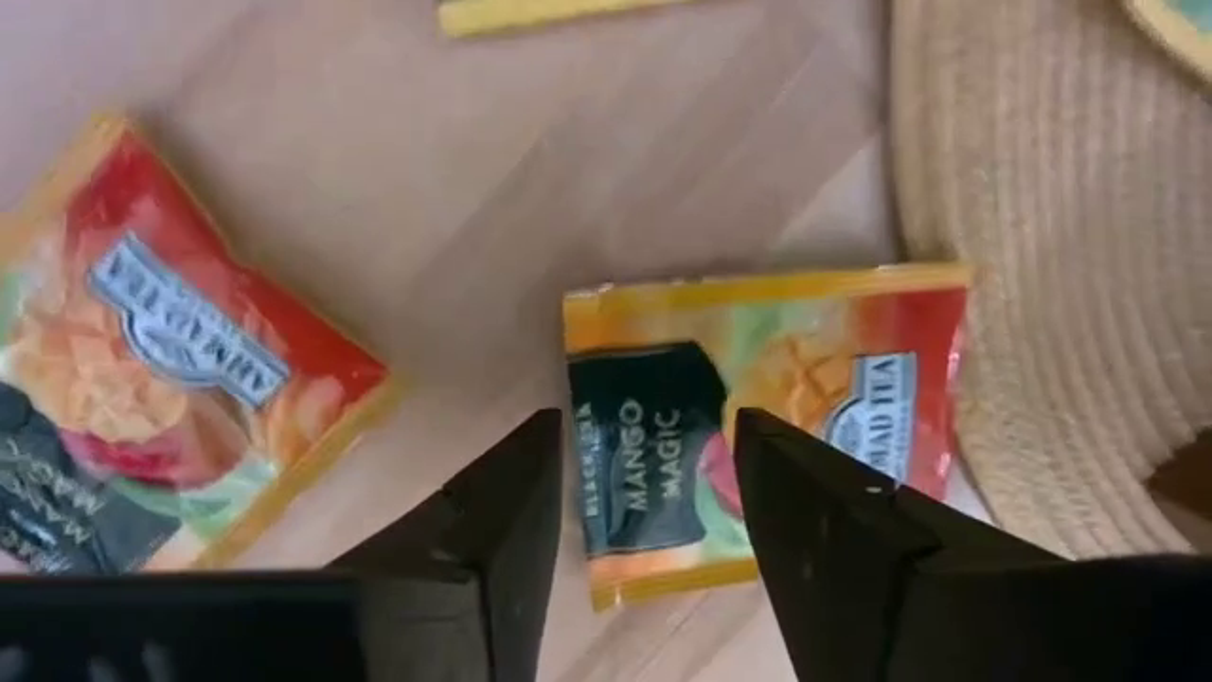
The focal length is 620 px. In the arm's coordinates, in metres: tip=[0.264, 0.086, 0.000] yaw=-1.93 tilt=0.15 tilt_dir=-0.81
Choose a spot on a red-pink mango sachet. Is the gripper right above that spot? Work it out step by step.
Red-pink mango sachet: at (712, 389)
Going straight down, the gripper lands at: (658, 431)
Gap right in the picture ≈ 0.010 m
Gap up in the picture ≈ 0.008 m
Picture right, in the arm's axes = (cos(yaw), sin(yaw)) = (cos(-1.93), sin(-1.93)) = (-0.352, -0.936)
Picture up, in the arm's axes = (-sin(yaw), cos(yaw)) = (0.936, -0.352)
Move = gap right × picture right + gap up × picture up = 0.010 × (-0.352, -0.936) + 0.008 × (0.936, -0.352) = (0.004, -0.012) m
New position = tip + move = (0.264, 0.086) + (0.004, -0.012) = (0.268, 0.074) m
Distance to move = √(0.004² + (-0.012)²) = 0.013 m
Lined up (within 0.02 m)? 0.013 < 0.02, so yes
